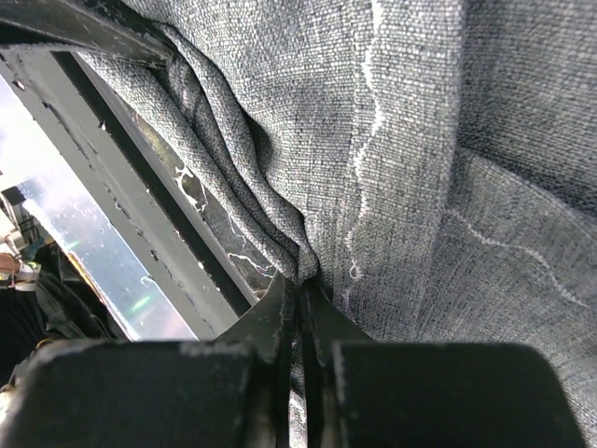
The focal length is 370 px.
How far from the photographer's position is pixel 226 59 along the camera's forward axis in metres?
0.104

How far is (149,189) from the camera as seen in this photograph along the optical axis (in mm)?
247

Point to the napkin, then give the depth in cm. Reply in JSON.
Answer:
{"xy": [439, 168], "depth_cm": 8.6}

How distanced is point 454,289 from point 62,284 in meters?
0.968

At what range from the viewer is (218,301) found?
275mm

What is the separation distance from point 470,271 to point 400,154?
4.4 centimetres

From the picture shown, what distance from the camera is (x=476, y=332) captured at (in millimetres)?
118

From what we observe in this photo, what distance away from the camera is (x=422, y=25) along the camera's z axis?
0.238ft

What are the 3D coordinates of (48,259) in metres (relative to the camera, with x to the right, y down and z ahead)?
(-0.591, 0.074, 0.843)

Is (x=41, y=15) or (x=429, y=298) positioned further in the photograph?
(x=429, y=298)

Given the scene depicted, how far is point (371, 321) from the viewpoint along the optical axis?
12.5 centimetres

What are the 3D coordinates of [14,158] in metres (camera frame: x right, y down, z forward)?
(-0.365, -0.089, 0.458)

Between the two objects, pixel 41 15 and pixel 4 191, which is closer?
pixel 41 15

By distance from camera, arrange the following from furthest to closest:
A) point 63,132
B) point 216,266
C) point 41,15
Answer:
point 63,132
point 216,266
point 41,15

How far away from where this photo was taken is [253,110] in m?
0.108

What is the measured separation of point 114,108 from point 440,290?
0.222m

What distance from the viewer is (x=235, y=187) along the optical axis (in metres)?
0.127

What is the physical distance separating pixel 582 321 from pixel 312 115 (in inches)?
3.55
